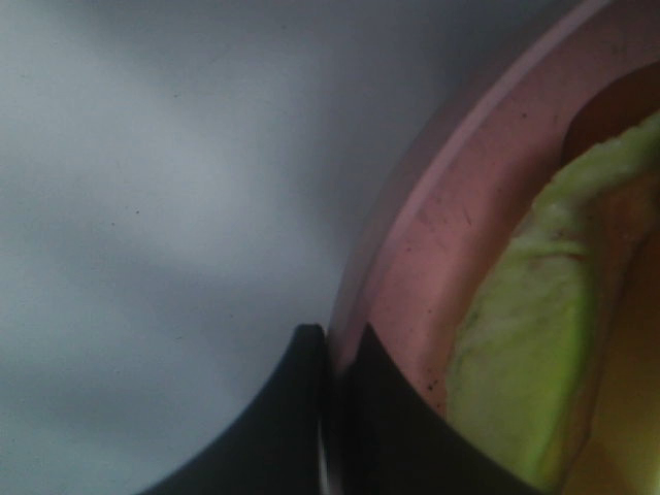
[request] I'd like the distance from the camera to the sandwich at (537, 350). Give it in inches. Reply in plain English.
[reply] In camera coordinates, the sandwich at (537, 350) has a depth of 4.8 in.
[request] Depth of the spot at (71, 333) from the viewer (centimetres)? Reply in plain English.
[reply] From the lens, the spot at (71, 333) is about 20.0 cm away.
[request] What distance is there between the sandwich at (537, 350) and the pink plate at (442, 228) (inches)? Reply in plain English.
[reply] The segment joining the sandwich at (537, 350) and the pink plate at (442, 228) has a length of 1.4 in.
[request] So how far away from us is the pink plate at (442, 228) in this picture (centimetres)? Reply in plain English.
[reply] Relative to the camera, the pink plate at (442, 228) sits at a depth of 12.2 cm.
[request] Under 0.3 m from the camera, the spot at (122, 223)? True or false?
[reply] True.
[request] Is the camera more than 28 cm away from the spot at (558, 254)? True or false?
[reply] False.
